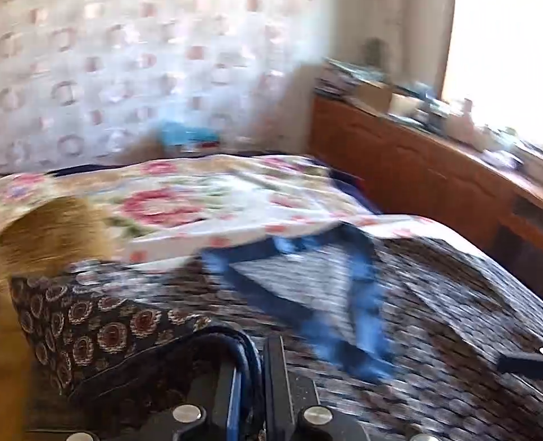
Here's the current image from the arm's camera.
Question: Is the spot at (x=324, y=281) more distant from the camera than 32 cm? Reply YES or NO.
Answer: YES

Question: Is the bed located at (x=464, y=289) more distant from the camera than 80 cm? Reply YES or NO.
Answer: NO

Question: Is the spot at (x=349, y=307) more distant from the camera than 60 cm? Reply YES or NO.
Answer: NO

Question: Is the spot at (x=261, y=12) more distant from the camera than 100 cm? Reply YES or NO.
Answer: YES

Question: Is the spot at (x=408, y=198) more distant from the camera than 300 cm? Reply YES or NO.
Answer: NO

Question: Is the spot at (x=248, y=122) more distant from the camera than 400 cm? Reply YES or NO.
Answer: NO

